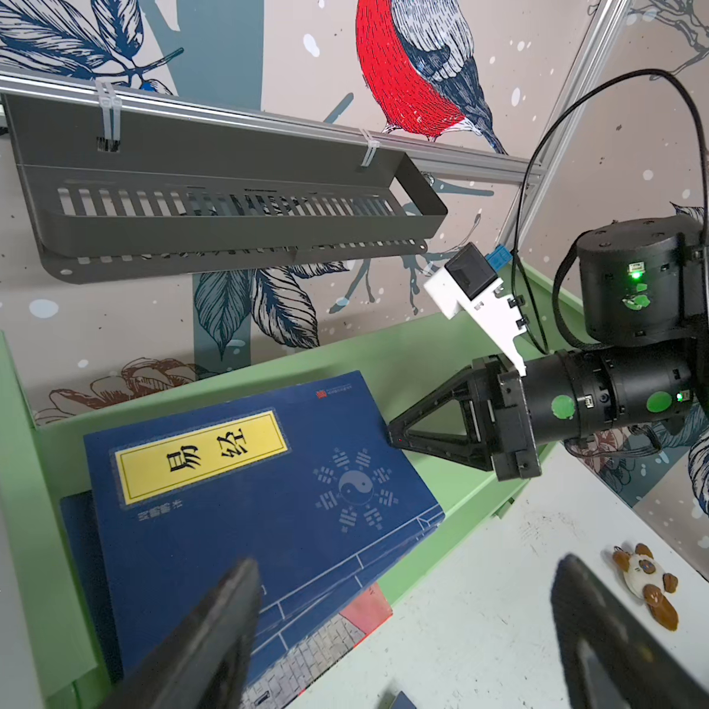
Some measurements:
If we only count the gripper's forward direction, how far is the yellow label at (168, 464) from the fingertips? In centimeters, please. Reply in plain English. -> The along-axis distance from the fingertips to the yellow label at (168, 464) works out to 11.9 centimetres.
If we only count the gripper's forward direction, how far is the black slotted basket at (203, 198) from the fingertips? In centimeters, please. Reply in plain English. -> The along-axis distance from the fingertips to the black slotted basket at (203, 198) works out to 36.4 centimetres.
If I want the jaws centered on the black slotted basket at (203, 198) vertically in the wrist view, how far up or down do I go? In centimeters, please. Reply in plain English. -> Aligning the fingers with the black slotted basket at (203, 198), as seen in the wrist camera, takes a vertical move of 3.2 centimetres up.
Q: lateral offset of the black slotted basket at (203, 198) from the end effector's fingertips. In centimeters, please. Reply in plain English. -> Compared with the fingertips, the black slotted basket at (203, 198) sits off to the side by 19.7 centimetres to the left.
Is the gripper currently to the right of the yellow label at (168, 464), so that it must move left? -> Yes
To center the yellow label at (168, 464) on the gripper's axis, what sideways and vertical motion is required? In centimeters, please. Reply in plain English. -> The sideways and vertical offset from the gripper's axis to the yellow label at (168, 464) is 13.5 centimetres to the left and 7.4 centimetres down.
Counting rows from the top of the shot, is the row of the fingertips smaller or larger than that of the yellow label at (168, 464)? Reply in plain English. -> The row number is larger for the fingertips.
